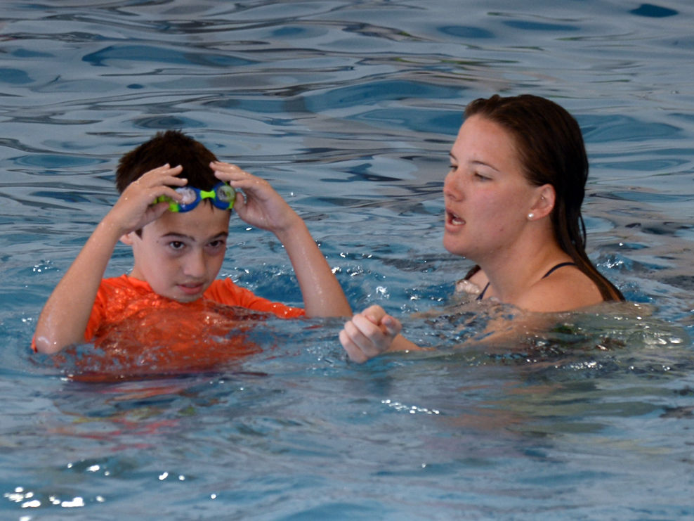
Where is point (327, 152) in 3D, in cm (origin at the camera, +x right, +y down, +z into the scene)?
(-15, -82, 1617)

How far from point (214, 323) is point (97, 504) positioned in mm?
2850

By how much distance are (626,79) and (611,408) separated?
12.6m

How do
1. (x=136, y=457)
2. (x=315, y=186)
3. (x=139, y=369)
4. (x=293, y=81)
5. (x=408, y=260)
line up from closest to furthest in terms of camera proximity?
(x=136, y=457) < (x=139, y=369) < (x=408, y=260) < (x=315, y=186) < (x=293, y=81)

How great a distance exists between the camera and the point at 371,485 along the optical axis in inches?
219

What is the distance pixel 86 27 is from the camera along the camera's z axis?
21470 millimetres

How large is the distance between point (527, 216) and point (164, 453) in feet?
9.61

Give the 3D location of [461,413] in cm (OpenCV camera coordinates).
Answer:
(36, 48, 662)

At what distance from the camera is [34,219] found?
1291cm

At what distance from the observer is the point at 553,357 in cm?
773

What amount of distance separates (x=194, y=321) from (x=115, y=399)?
1.19 meters

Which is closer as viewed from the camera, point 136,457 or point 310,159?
point 136,457

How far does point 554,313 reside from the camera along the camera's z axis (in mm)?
8089

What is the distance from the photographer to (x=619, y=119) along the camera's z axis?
676 inches

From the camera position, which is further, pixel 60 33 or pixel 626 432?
pixel 60 33

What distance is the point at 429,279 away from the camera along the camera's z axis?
36.4ft

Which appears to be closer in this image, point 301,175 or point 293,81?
point 301,175

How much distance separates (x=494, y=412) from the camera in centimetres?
665

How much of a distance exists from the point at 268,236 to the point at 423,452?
6.76m

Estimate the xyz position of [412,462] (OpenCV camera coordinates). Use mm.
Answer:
(183, 561, 5882)

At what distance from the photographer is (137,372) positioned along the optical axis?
7.50 metres

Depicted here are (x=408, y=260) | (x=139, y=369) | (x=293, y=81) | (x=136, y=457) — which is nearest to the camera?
(x=136, y=457)

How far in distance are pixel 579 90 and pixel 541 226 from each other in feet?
32.5
